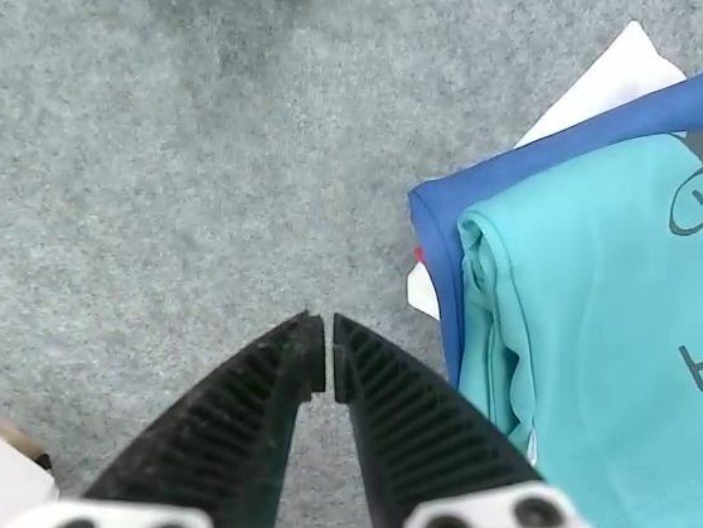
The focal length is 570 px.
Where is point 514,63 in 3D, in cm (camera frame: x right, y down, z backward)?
(6.9, -8.5, -24.0)

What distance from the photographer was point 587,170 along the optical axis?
0.194 m

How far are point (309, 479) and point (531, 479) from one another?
228 mm

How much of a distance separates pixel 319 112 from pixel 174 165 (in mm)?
63

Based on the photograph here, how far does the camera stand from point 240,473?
0.088 meters

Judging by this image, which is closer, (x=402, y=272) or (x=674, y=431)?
(x=674, y=431)

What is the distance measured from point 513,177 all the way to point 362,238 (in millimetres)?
77

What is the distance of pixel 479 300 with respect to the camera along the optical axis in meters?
0.190

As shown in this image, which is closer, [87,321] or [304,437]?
[87,321]

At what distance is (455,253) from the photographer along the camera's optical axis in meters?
0.192

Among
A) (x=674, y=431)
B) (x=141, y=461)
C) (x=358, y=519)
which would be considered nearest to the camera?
(x=141, y=461)

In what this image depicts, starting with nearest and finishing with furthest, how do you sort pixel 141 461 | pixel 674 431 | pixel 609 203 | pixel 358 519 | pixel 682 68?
pixel 141 461 → pixel 609 203 → pixel 674 431 → pixel 682 68 → pixel 358 519

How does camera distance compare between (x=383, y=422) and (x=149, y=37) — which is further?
(x=149, y=37)

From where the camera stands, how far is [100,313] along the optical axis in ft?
0.816

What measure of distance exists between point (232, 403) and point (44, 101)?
173 millimetres

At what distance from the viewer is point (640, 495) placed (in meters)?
0.221

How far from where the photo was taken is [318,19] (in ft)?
0.731

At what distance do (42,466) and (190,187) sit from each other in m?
0.151

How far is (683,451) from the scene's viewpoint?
0.222 metres

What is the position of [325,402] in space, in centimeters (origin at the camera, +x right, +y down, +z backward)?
(-1.3, 6.7, -27.9)

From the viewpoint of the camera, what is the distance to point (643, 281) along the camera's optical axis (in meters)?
0.208

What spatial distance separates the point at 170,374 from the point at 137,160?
0.320ft

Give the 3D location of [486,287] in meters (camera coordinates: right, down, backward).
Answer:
(0.042, 0.008, -0.179)
